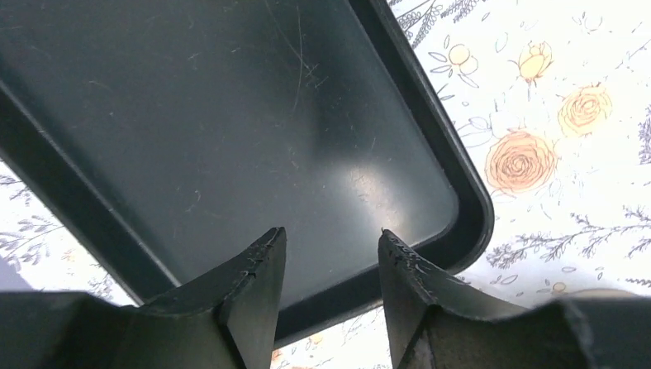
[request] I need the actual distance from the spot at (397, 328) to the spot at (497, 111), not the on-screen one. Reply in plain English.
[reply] The 3D distance between the spot at (397, 328) and the spot at (497, 111) comes to 14.3 cm.
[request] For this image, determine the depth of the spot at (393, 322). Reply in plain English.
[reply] In this image, the depth of the spot at (393, 322) is roughly 11.1 cm.
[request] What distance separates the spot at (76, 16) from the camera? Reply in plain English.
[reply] From the lens, the spot at (76, 16) is about 21.0 cm away.
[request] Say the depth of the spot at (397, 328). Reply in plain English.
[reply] The distance from the camera to the spot at (397, 328) is 10.2 cm.
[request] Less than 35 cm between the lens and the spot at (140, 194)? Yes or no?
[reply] yes
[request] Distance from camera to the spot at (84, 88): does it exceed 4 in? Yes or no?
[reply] yes
